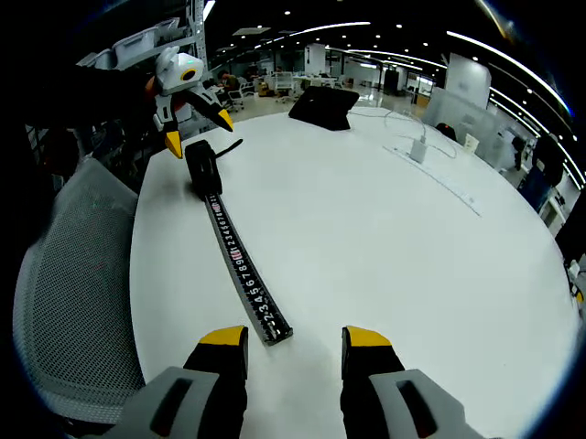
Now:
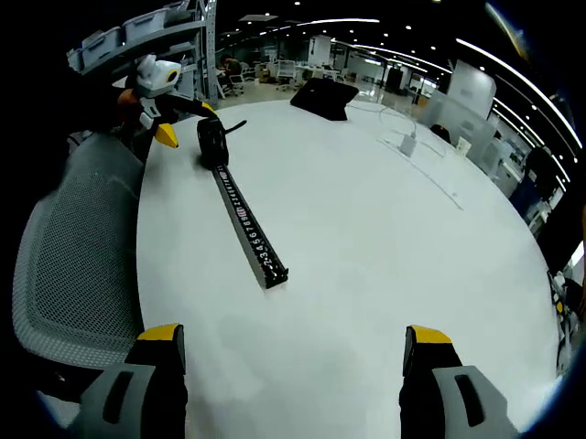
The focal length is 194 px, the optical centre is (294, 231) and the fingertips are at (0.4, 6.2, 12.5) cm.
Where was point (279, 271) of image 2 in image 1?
[282, 328]
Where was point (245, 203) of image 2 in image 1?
[240, 242]
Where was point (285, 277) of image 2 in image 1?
[289, 334]
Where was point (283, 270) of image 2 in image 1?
[287, 327]
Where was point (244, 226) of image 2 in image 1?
[239, 272]
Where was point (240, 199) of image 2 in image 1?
[234, 237]
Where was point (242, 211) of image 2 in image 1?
[236, 253]
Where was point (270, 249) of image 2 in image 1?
[271, 301]
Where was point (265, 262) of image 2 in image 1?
[266, 316]
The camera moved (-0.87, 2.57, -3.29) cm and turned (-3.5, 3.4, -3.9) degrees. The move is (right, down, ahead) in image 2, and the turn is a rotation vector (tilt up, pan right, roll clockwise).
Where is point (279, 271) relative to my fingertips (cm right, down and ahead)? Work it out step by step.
Same point in image 1: (282, 328)
Lens distortion: too large to triangulate
Depth ≈ 18.9 cm
Right of the camera = (x - centre x) × depth / focal length = (279 - 294) × 18.9 / 194 = -1.5 cm
Down from the camera = (y - centre y) × depth / focal length = (271 - 231) × 18.9 / 194 = 3.9 cm
Offset = (right, down, depth) - fingertips = (-1.5, 3.9, 18.9) - (0.4, 6.2, 12.5) = (-1.9, -2.3, 6.4) cm
Is that point where the fingertips would close? no
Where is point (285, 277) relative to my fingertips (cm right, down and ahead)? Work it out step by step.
Same point in image 1: (289, 334)
Lens distortion: too large to triangulate
Depth ≈ 19.0 cm
Right of the camera = (x - centre x) × depth / focal length = (285 - 294) × 19.0 / 194 = -0.9 cm
Down from the camera = (y - centre y) × depth / focal length = (277 - 231) × 19.0 / 194 = 4.5 cm
Offset = (right, down, depth) - fingertips = (-0.9, 4.5, 19.0) - (0.4, 6.2, 12.5) = (-1.3, -1.7, 6.5) cm
Is that point where the fingertips would close? no
